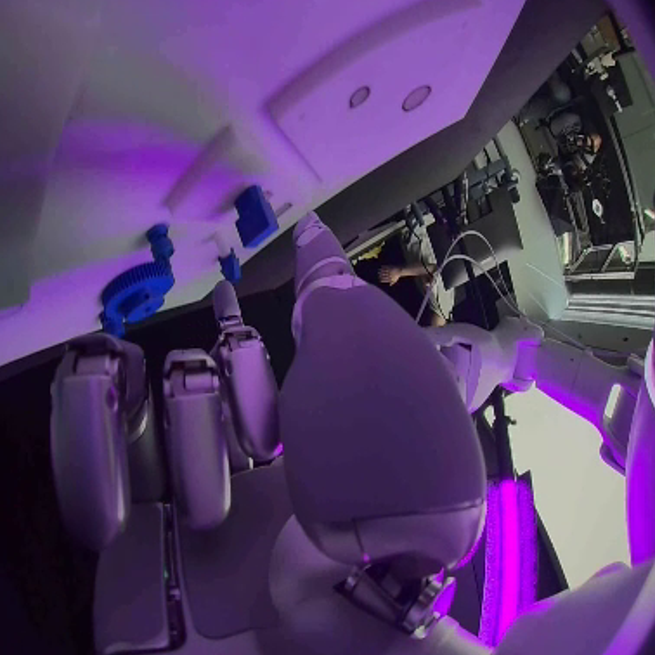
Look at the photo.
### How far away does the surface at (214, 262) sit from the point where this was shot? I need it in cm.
roughly 21.7 cm

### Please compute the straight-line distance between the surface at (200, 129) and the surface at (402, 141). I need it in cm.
roughly 16.9 cm

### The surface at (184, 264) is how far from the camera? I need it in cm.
roughly 17.5 cm

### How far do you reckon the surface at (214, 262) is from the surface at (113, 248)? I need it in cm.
roughly 12.6 cm

